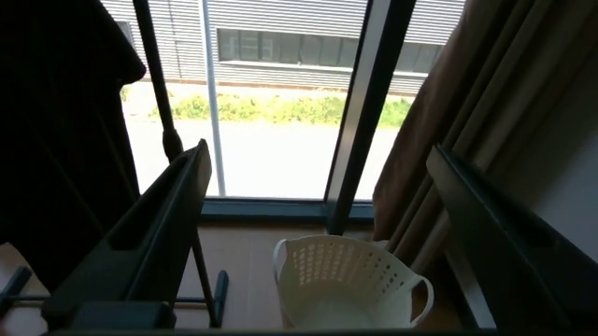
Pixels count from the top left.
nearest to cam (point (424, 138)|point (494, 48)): point (494, 48)
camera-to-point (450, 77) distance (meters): 0.803
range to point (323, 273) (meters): 1.168
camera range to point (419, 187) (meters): 1.110
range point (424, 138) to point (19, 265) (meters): 1.600
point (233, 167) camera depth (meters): 1.566
